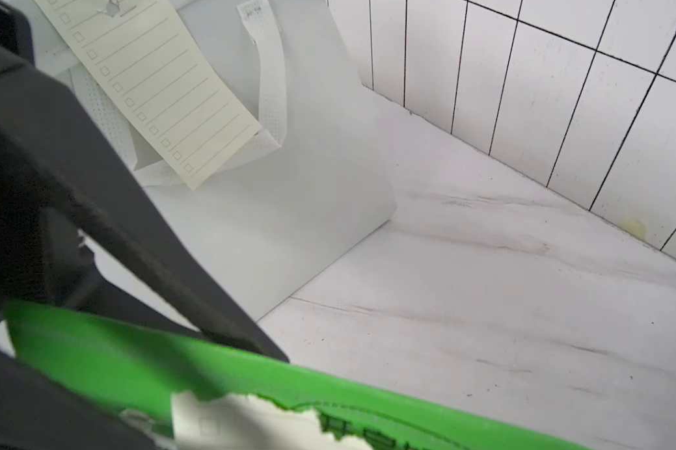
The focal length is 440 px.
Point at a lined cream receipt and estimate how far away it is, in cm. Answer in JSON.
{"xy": [106, 4], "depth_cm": 26.6}
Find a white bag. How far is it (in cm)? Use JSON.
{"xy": [279, 212], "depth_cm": 36.9}
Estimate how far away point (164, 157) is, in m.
0.296
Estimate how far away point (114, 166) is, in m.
0.099
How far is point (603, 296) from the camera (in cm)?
39.9
